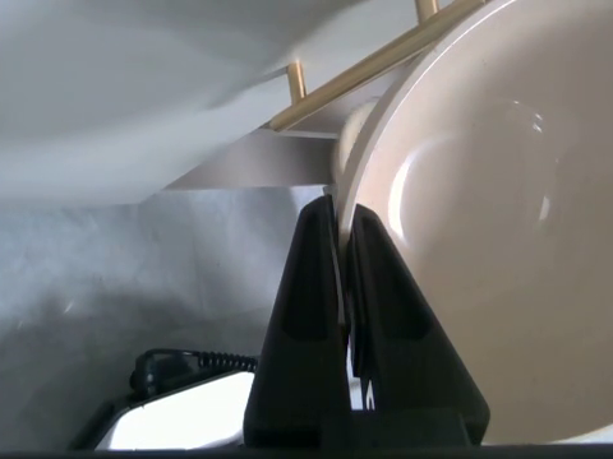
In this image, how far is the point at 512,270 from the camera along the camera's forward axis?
0.161 meters

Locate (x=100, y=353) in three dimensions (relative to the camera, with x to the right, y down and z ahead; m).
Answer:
(-0.328, 0.199, 0.656)

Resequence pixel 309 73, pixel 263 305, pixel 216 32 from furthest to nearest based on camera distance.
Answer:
pixel 263 305
pixel 309 73
pixel 216 32

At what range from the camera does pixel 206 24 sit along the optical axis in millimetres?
184

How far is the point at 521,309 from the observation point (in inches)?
6.25

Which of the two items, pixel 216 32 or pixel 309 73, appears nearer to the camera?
pixel 216 32

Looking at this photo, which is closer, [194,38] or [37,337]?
[194,38]

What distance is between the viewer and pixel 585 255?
15.7cm

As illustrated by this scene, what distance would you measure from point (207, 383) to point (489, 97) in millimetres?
496

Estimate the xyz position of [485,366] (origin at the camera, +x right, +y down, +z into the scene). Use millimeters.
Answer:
(66, 50, 150)

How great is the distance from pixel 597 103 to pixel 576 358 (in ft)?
0.297

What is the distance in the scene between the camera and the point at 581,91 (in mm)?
139

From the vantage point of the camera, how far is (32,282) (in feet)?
1.981

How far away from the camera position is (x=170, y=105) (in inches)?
10.45

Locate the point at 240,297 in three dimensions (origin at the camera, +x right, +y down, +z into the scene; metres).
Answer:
(-0.128, 0.134, 0.814)

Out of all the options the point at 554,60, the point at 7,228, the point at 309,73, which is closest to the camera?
the point at 554,60

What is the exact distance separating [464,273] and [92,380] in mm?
667

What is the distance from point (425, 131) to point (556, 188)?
0.200 feet

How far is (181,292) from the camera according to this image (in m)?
0.743

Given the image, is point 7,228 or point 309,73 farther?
point 7,228

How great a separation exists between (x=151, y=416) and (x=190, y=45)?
440mm

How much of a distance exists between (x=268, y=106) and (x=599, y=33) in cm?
22.0

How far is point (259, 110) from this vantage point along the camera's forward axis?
314 mm
